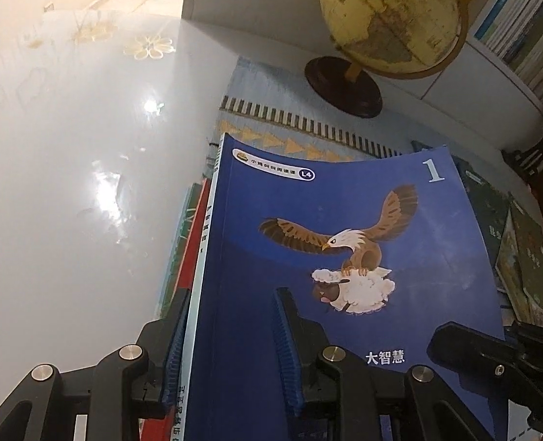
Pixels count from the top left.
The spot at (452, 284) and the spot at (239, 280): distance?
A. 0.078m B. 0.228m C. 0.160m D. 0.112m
D
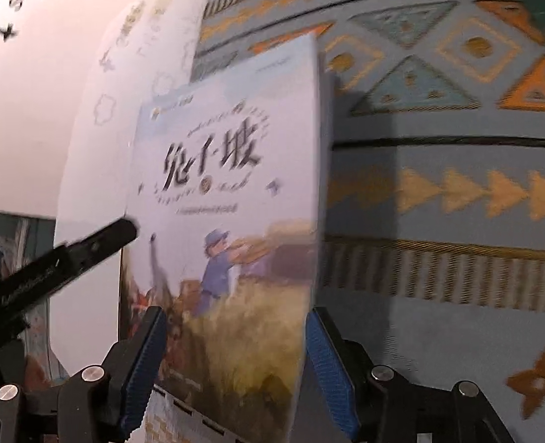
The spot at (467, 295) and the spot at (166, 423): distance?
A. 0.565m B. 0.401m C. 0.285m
C
